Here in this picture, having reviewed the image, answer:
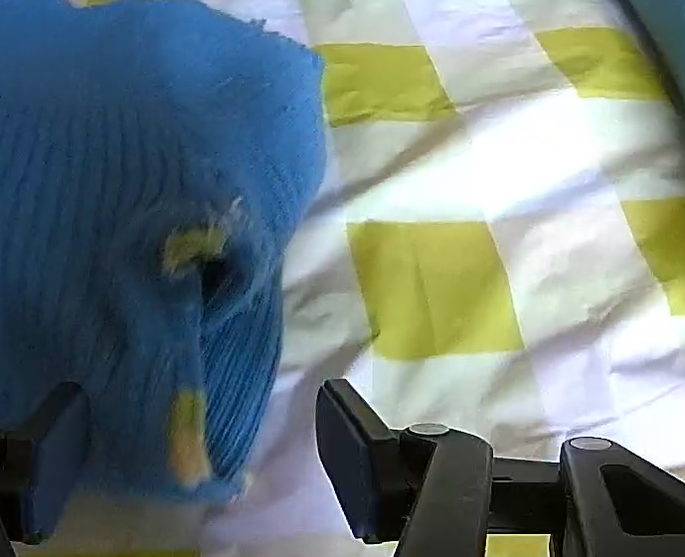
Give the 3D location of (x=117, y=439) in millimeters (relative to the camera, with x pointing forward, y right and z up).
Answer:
(173, -54, -40)

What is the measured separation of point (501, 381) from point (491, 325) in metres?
0.02

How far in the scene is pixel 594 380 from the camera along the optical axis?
8.86 inches

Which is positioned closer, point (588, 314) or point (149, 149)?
point (149, 149)

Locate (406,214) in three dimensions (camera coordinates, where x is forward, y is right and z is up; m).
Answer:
(0.265, 0.023, 0.022)

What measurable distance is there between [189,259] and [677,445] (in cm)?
15.5

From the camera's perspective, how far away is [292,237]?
10.00 inches

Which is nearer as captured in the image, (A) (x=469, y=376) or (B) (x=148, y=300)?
(B) (x=148, y=300)

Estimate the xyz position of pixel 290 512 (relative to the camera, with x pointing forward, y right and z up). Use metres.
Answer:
(0.197, -0.013, -0.064)

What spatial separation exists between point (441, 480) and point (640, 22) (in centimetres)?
34.3

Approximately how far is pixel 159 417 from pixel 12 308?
0.171 feet

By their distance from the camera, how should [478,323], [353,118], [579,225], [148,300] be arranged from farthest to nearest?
[353,118], [579,225], [478,323], [148,300]

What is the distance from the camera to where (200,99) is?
0.23 meters

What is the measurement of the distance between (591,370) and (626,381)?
0.041ft

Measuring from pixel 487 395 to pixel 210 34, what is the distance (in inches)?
6.52

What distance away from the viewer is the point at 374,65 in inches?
12.77

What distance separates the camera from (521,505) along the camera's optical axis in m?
0.09

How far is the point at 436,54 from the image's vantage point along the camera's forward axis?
13.12 inches

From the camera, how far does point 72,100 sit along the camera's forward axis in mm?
223

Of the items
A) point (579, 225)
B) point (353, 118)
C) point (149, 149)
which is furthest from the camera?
point (353, 118)

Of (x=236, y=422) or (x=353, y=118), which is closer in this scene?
(x=236, y=422)

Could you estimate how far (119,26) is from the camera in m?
0.27

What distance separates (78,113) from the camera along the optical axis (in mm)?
218
